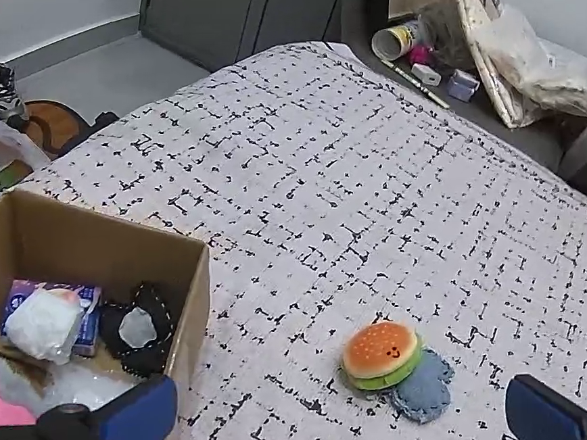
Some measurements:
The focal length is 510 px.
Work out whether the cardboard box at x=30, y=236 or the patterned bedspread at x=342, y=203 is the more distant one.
the patterned bedspread
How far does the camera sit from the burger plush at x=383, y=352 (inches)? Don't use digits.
fourteen inches
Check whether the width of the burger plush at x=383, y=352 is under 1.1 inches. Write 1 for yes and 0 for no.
0
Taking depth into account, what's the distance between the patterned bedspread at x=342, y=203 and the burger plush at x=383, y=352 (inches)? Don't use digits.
eight inches
